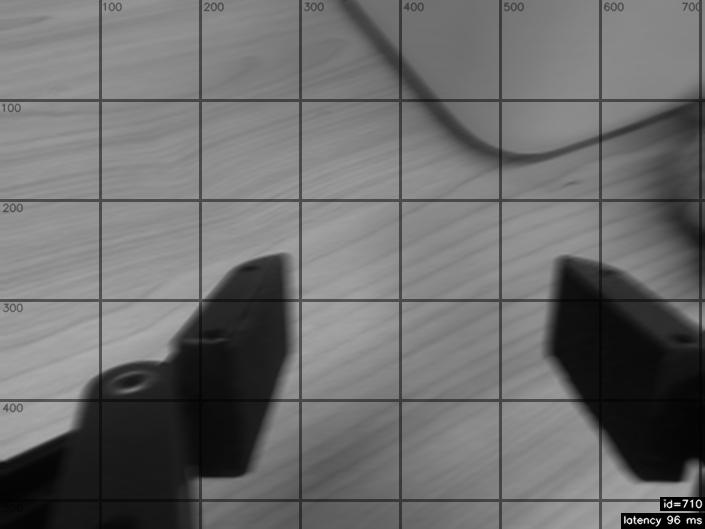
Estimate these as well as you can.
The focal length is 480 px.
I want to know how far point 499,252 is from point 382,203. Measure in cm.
4.6 centimeters.

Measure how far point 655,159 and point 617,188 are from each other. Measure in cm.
2.9 centimeters.

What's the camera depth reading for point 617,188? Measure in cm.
18.8 centimeters.

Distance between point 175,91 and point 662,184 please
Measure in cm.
20.4 centimeters.

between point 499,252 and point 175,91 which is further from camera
Point 175,91.

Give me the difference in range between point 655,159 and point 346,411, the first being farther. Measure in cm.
6.1 centimeters.

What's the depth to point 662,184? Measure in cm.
19.1 centimeters.

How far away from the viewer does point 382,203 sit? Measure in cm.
17.6 centimeters.

